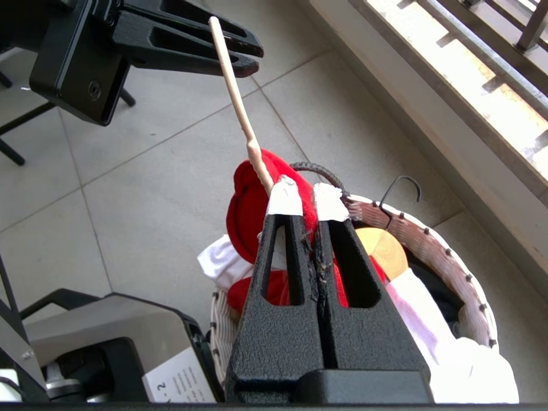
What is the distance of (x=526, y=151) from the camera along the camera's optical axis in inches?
22.76

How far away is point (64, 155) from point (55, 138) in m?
0.087

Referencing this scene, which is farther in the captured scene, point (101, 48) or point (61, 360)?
point (61, 360)

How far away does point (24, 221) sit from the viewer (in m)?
1.088

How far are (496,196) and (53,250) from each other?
1101 millimetres

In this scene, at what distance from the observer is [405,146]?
0.930 m

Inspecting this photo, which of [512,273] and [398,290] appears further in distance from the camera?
[512,273]

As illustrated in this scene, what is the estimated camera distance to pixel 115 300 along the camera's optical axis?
668 mm

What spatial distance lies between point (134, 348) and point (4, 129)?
2.926ft

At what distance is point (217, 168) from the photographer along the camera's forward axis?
102.4 cm

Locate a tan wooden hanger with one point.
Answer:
(383, 248)

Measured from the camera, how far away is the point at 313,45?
1.131 m

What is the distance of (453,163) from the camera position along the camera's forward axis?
79.0 cm

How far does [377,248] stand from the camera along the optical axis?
0.488 metres

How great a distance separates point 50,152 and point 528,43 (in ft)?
4.164

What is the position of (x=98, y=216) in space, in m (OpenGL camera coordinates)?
(-0.495, -0.031, -1.040)

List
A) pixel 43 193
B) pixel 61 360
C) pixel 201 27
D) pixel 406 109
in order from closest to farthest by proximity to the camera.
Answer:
pixel 201 27 < pixel 61 360 < pixel 406 109 < pixel 43 193

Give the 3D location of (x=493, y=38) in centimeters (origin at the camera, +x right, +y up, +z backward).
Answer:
(37.2, 28.3, -61.9)
